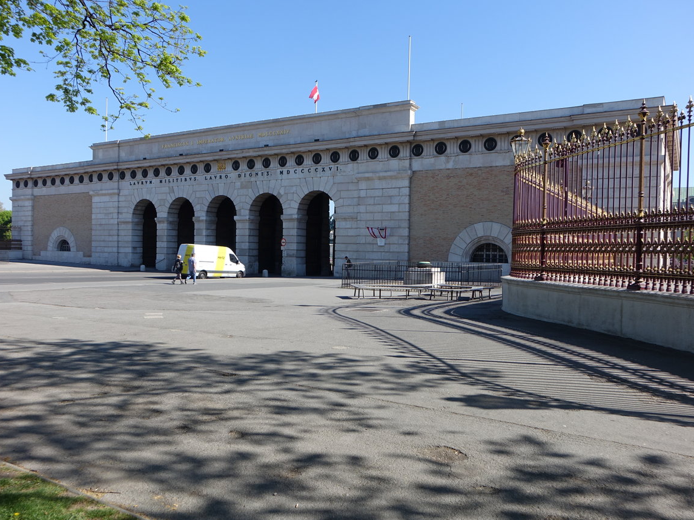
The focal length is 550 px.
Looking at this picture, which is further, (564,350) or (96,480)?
(564,350)

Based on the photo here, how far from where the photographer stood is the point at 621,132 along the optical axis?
9.93m

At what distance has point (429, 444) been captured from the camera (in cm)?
442

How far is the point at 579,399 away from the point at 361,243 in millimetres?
27435

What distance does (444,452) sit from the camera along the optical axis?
4.26 meters

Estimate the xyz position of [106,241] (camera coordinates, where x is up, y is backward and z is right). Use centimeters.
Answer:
(146, -4424, -1934)

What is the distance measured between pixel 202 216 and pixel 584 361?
3478 centimetres

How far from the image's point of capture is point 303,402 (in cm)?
561

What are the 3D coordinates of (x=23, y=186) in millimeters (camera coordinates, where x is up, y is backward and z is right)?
(6545, -49038, -28851)

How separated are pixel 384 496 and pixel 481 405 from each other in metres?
2.29

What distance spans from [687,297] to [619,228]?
1970 millimetres

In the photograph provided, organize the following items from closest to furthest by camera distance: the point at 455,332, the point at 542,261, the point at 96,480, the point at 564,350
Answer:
1. the point at 96,480
2. the point at 564,350
3. the point at 455,332
4. the point at 542,261

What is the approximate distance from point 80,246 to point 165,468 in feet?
154

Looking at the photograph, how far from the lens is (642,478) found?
3.81 meters

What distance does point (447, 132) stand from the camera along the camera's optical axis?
29.7 m

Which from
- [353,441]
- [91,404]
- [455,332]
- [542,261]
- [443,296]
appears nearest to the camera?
[353,441]

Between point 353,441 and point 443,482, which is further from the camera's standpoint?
point 353,441

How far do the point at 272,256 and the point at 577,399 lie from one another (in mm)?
37029

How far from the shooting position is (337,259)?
1329 inches

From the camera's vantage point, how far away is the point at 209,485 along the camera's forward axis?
12.0 feet

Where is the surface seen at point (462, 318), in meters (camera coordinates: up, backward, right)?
(-1.36, -12.83, 2.69)

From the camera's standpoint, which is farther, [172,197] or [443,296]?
[172,197]

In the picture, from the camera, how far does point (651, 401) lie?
19.0 ft
